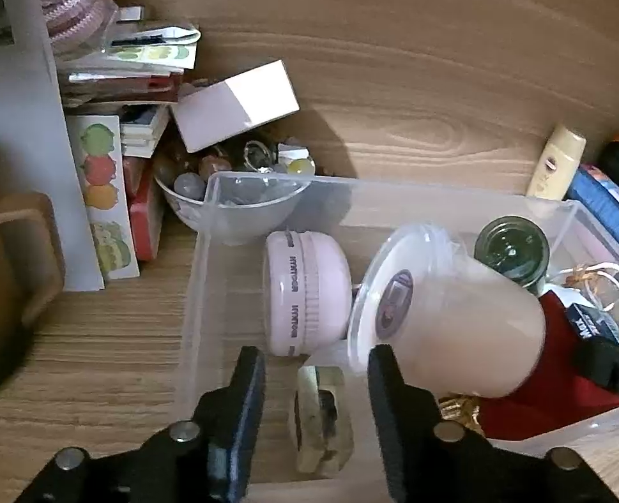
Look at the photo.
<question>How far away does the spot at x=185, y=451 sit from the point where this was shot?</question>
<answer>approx. 7.1 cm</answer>
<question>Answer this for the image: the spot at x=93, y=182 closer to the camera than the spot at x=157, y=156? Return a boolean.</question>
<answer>true</answer>
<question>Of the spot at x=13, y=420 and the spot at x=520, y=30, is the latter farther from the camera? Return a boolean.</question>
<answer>true</answer>
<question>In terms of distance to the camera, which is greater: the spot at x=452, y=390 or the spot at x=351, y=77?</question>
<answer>the spot at x=351, y=77</answer>
